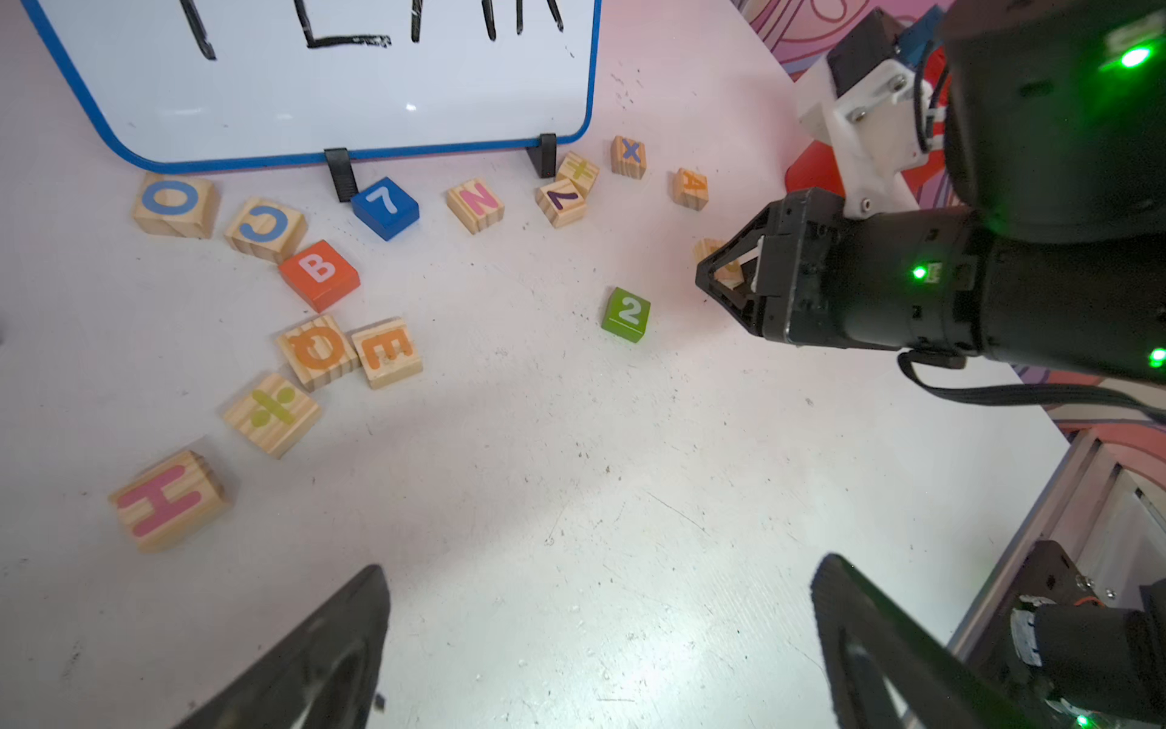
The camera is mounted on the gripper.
Q1. Camera distance of the green cube at (x=625, y=320)? Roughly is fine. Write numbers in words.
A1. two hundred ninety-seven millimetres

Q2. How wide is the blue cube at (x=386, y=208) where the fingers would close on it? Roughly is fine. Write numbers in words.
A2. thirty-three millimetres

Q3. How far is the blue cube at (x=386, y=208) from where the picture was taken? Roughly is fine. Write numbers in words.
A3. two hundred sixty-seven millimetres

Q4. How far back from the lens is the block at (x=172, y=499)? Roughly is fine. Write numbers in words.
A4. one hundred seventy-nine millimetres

